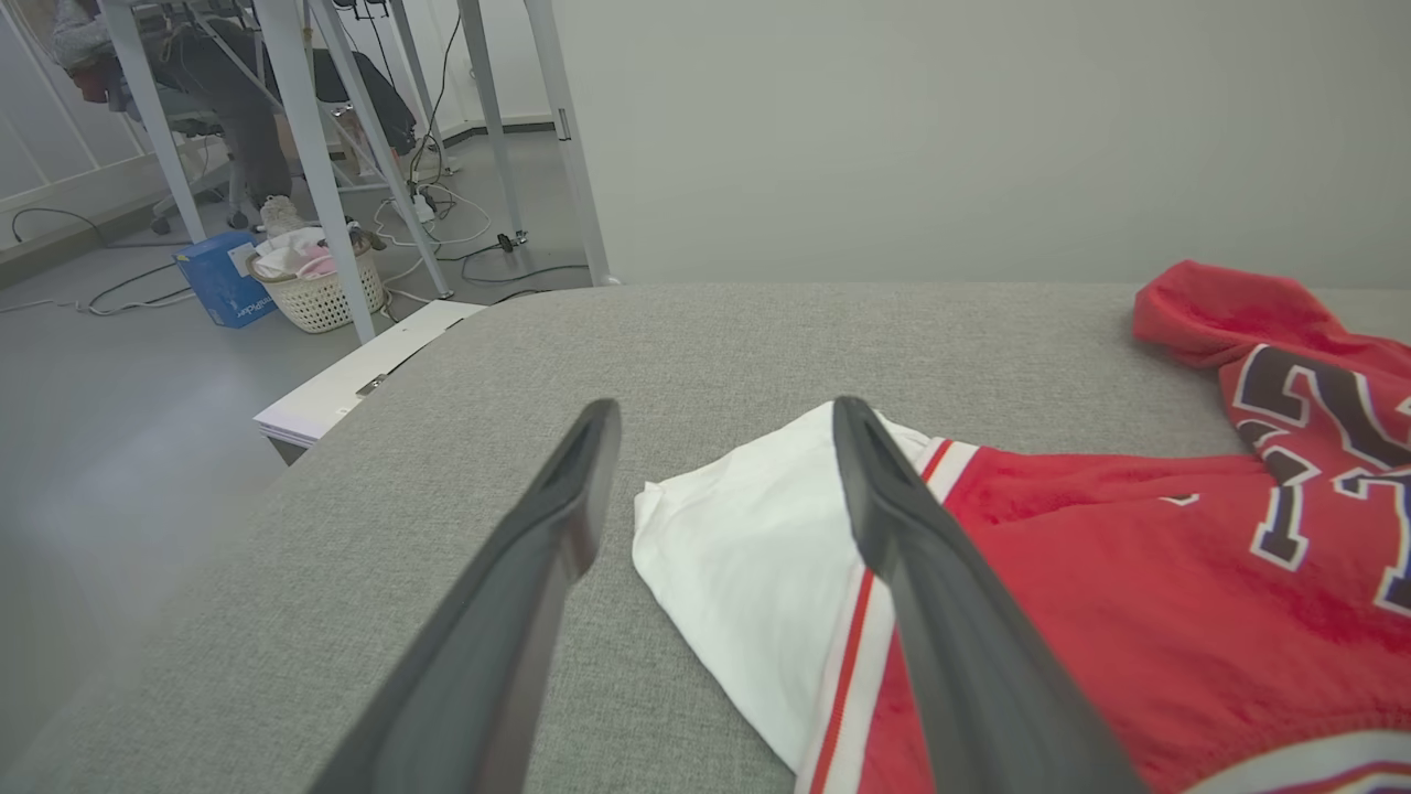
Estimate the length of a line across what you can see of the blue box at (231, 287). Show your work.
True size ≈ 21.3 cm
Opposite edges: (210, 238), (247, 323)
Size in pixels = √((247 - 210)² + (323 - 238)²) = 93 px
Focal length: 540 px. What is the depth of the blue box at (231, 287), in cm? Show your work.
Distance from the camera = focal length · true size / size in pixels = 540 · 21.3 / 93 = 123.7 cm
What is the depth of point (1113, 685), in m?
0.134
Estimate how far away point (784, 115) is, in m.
0.559
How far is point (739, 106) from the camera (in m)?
0.565
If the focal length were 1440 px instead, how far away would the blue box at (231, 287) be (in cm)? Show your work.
Distance from the camera = focal length · true size / size in pixels = 1440 · 21.3 / 93 = 329.8 cm
